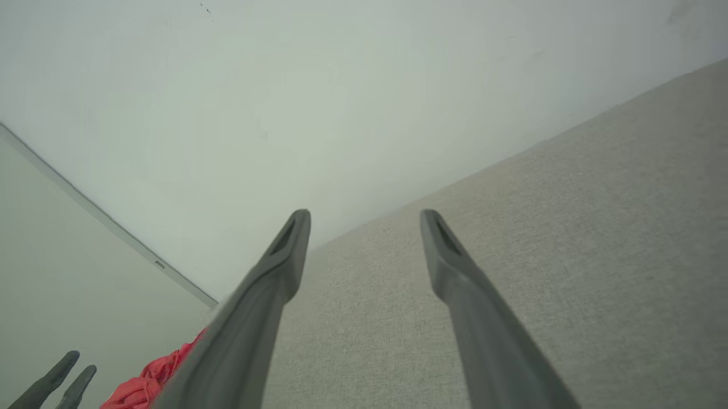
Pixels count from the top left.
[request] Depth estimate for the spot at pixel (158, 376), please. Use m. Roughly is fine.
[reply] From the lens, the spot at pixel (158, 376) is about 0.50 m away.
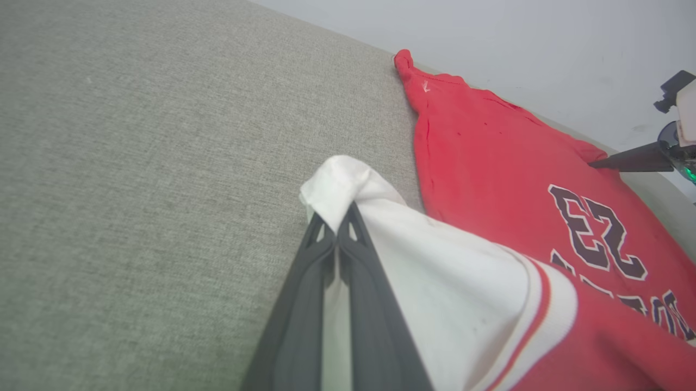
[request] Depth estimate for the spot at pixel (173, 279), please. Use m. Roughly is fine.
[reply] From the lens, the spot at pixel (173, 279) is about 0.11 m away.
